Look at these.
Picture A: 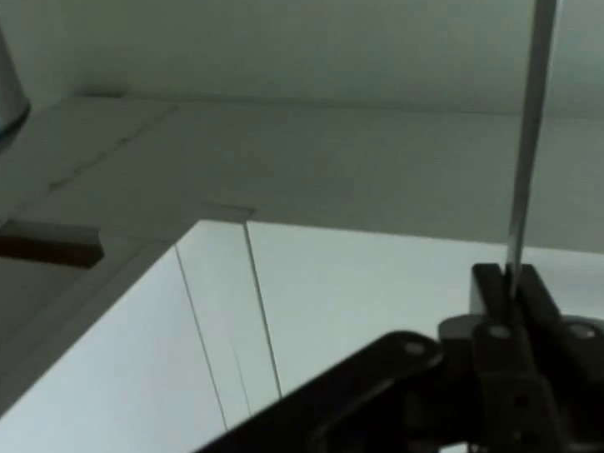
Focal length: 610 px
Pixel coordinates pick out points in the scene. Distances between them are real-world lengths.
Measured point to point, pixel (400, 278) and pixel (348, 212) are 2.2 inches apart.
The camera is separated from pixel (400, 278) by 15.5 inches.
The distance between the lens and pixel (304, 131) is 22.5 inches.
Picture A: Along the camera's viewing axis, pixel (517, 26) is 23.4 inches out.
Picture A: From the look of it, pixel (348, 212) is 16.1 inches from the camera.
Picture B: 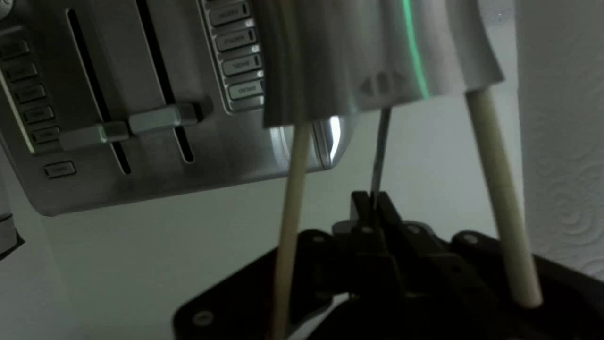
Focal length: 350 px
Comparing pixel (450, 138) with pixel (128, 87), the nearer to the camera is pixel (128, 87).
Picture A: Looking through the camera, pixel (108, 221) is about 18.3 inches away.
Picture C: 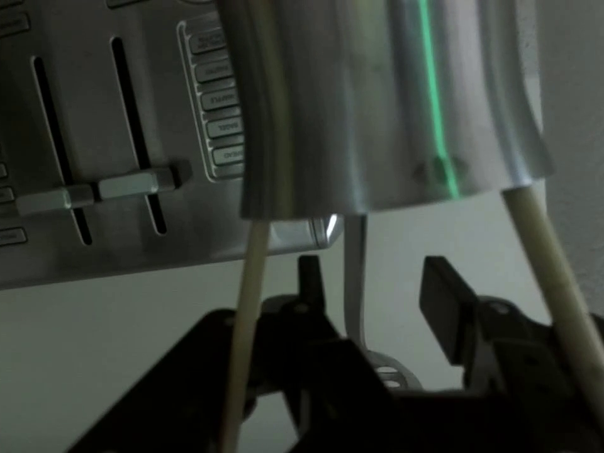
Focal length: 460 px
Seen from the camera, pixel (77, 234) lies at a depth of 10.2 inches.
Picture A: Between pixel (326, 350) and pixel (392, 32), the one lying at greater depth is pixel (392, 32).
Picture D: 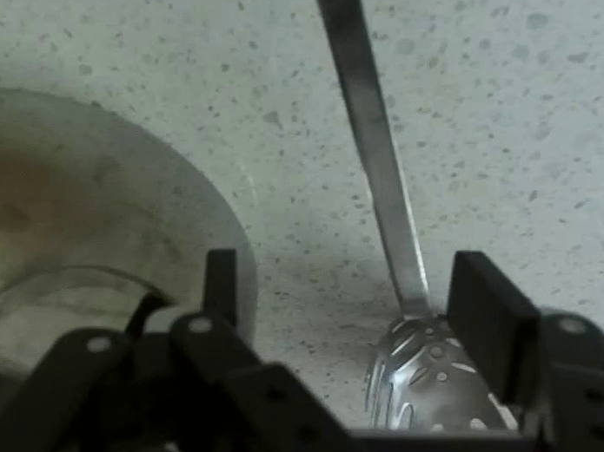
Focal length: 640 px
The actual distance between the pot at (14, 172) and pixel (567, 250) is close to 7.4 inches.
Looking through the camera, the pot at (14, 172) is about 6.2 inches away.
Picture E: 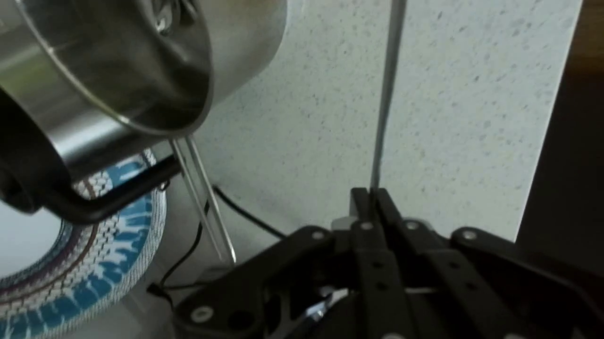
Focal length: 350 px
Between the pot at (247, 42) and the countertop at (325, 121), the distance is 4.1 inches.
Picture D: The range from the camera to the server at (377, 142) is 8.1 inches.
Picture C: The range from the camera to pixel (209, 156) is 9.3 inches.
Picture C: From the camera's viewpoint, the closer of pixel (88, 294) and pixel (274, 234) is pixel (274, 234).
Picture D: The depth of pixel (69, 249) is 5.8 inches.
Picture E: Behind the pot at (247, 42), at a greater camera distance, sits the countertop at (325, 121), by 3.1 inches.
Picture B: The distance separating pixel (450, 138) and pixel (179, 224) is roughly 16.7 inches.
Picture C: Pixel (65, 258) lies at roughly 10.5 inches from the camera.
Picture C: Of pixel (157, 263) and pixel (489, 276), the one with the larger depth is pixel (489, 276).
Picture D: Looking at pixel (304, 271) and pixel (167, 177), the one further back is pixel (304, 271).
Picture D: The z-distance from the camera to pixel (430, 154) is 8.3 inches.
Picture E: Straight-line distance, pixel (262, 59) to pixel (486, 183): 7.7 inches.
